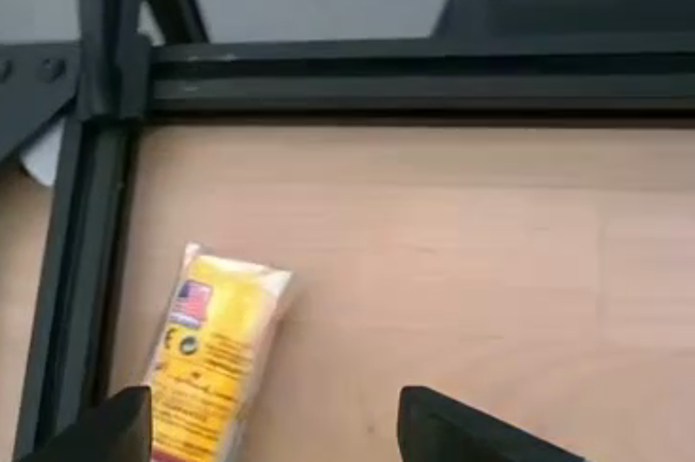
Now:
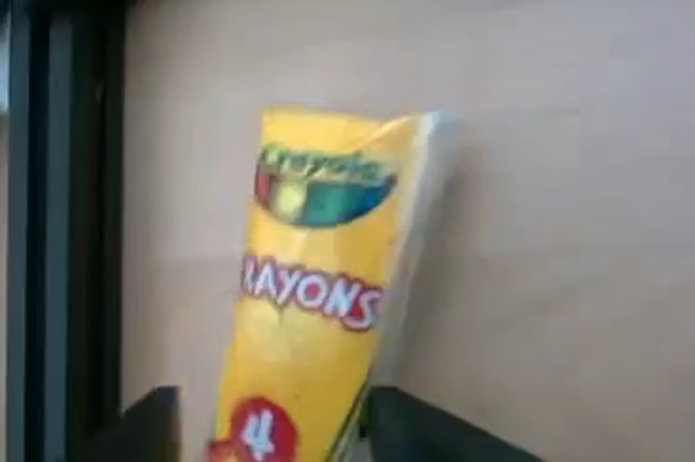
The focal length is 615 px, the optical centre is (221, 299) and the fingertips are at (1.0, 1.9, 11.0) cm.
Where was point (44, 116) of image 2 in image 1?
[85, 199]
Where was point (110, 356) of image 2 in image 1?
[104, 384]
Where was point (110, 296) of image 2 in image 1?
[107, 335]
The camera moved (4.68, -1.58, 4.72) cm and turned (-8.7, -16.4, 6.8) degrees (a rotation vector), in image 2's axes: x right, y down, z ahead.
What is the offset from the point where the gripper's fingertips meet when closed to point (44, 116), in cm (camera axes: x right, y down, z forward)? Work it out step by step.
Match in image 1: (85, 199)
Lens distortion: small
Without the rotation = (85, 199) rotated by (8.7, 16.4, -6.8) degrees = (245, 110)
Shift in x = 245 - 44 = 201 px
Pixels from centre = 245 - 221 = 24 px
Depth = (focal length × move right - pixels from centre × move ahead) / shift = (615 × 4.68 - 24 × 4.72) / 201 = (2878.2 - 113.28) / 201 = 2764.92 / 201 = 13.8 cm
Right of the camera = (x - centre x) × depth / focal length = (44 - 221) × 13.8 / 615 = -4.0 cm
Down from the camera = (y - centre y) × depth / focal length = (116 - 299) × 13.8 / 615 = -4.1 cm
Offset = (right, down, depth) - fingertips = (-4.0, -4.1, 13.8) - (1.0, 1.9, 11.0) = (-5.0, -6.0, 2.8) cm
Between the fingers? no
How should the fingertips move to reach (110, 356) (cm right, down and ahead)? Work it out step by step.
Match in image 1: (104, 384)
Lens distortion: small
Without the rotation = (104, 384) rotated by (8.7, 16.4, -6.8) degrees = (287, 292)
Shift in x = 287 - 110 = 177 px
Pixels from centre = 287 - 221 = 66 px
Depth = (focal length × move right - pixels from centre × move ahead) / shift = (615 × 4.68 - 66 × 4.72) / 177 = (2878.2 - 311.52) / 177 = 2566.68 / 177 = 14.5 cm
Right of the camera = (x - centre x) × depth / focal length = (110 - 221) × 14.5 / 615 = -2.6 cm
Down from the camera = (y - centre y) × depth / focal length = (356 - 299) × 14.5 / 615 = 1.3 cm
Offset = (right, down, depth) - fingertips = (-2.6, 1.3, 14.5) - (1.0, 1.9, 11.0) = (-3.6, -0.6, 3.5) cm
Between the fingers? no
